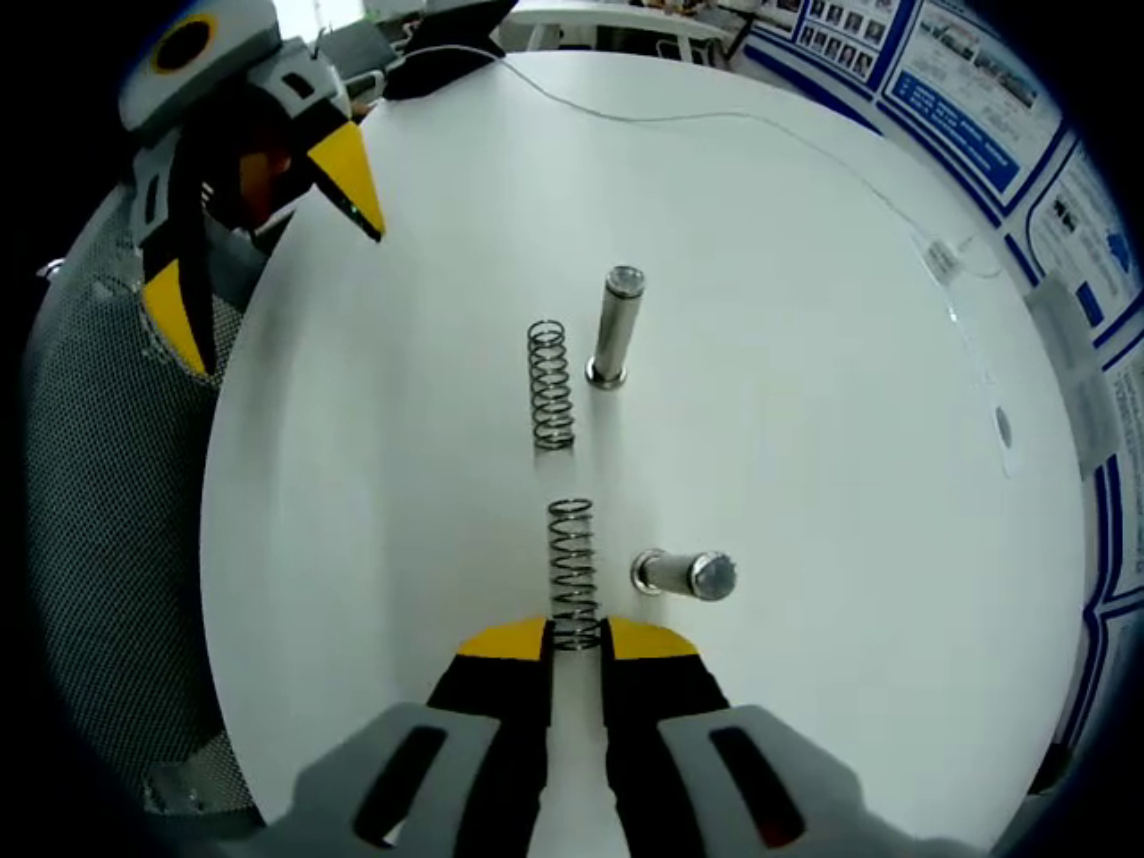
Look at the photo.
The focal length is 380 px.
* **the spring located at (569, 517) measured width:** 0.015 metres
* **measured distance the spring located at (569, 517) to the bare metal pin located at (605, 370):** 0.057 metres
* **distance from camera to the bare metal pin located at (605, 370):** 0.144 metres
